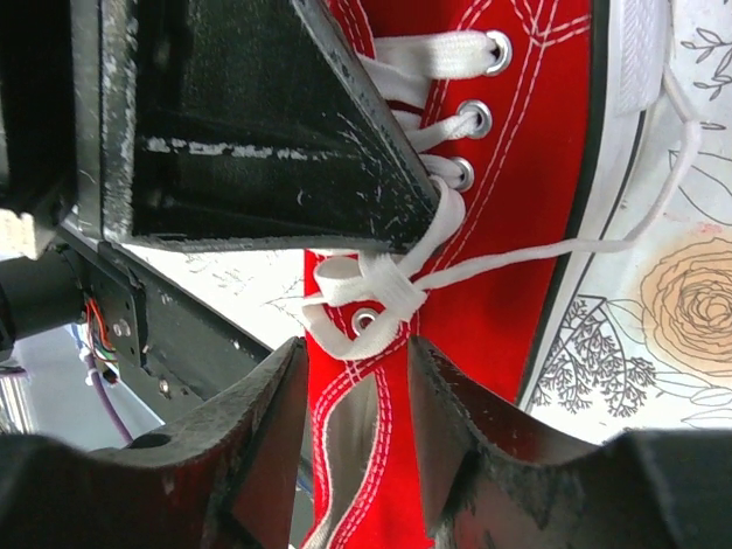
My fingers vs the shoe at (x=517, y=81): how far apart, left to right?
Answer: right: 0.038 metres
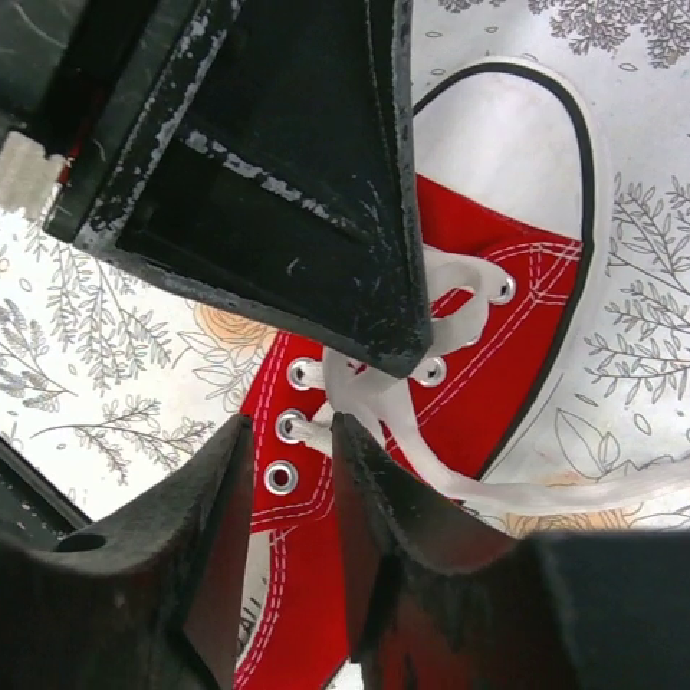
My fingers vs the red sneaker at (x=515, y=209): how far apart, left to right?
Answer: right: 0.066 metres
